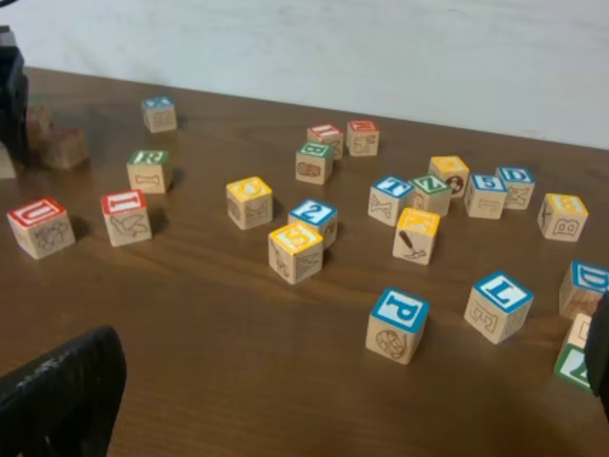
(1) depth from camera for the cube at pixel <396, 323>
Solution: 279 mm.
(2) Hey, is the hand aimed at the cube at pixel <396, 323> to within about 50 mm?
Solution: Nope.
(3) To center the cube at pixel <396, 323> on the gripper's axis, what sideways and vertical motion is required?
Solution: Right 25 mm, down 113 mm.
